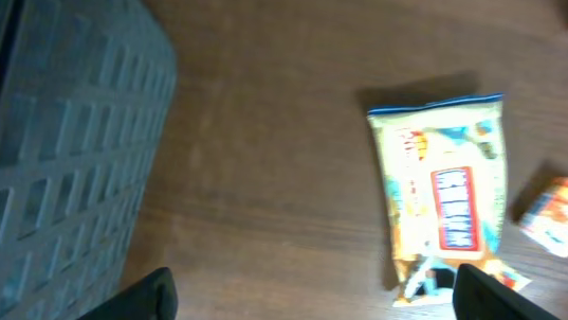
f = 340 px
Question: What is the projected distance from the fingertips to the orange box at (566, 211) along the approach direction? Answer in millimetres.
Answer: About 242 mm along the axis.

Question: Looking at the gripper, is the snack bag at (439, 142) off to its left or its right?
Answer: Right for the snack bag at (439, 142).

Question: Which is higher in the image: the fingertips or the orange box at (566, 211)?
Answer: In the image, the orange box at (566, 211) appears higher than the fingertips.

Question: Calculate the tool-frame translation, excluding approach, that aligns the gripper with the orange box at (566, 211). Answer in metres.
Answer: It's 0.272 m to the right and 0.138 m down in the gripper's frame.

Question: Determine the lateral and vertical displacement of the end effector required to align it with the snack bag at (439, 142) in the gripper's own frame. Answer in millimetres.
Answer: The in-plane displacement from the gripper axis to the snack bag at (439, 142) amounts to 122 mm to the right and 61 mm down.

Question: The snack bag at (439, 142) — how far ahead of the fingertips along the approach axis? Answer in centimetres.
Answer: 25.1 cm forward.

